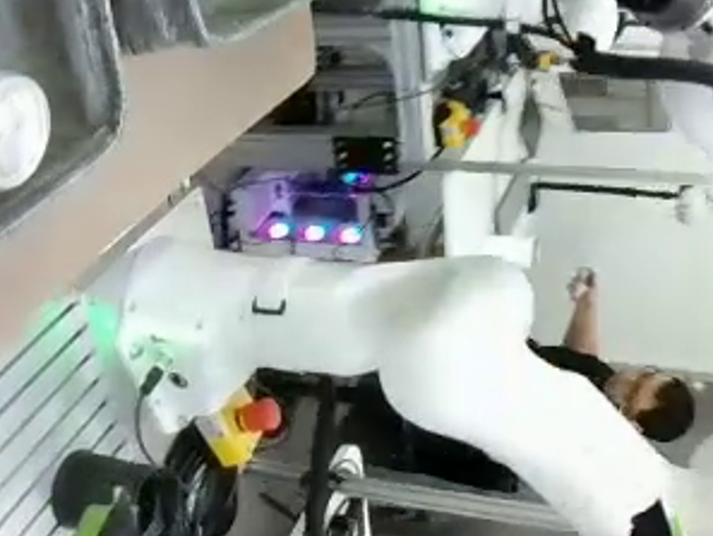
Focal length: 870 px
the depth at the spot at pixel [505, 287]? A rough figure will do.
0.80 m
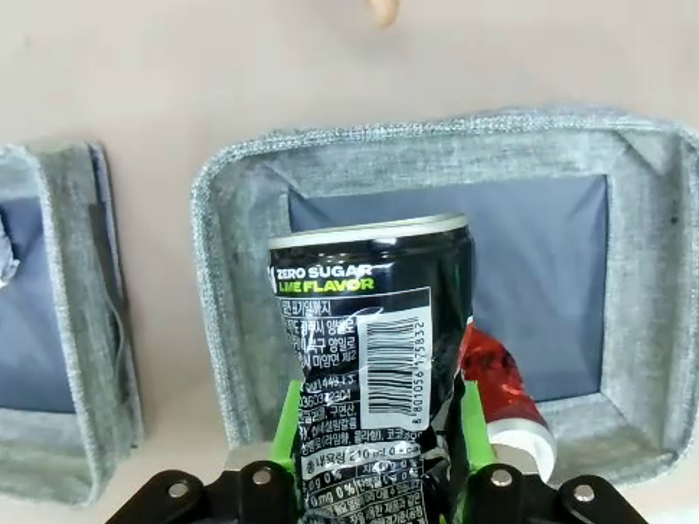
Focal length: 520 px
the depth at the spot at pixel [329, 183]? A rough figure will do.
0.31 m
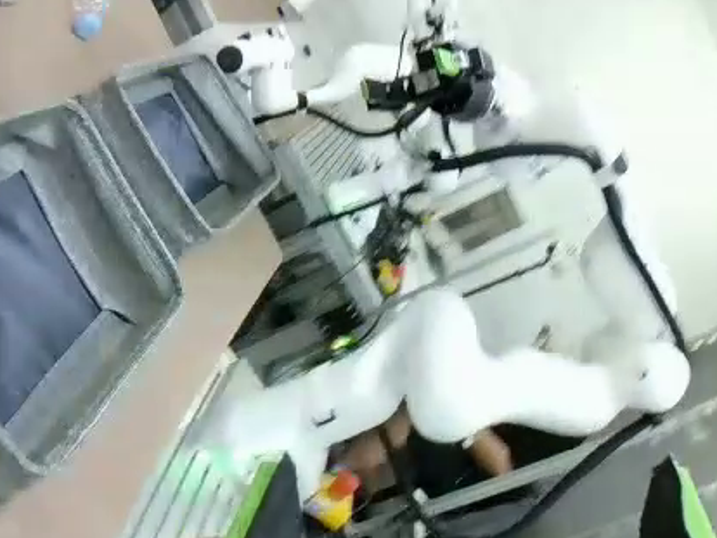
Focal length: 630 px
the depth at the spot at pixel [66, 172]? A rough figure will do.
0.55 m
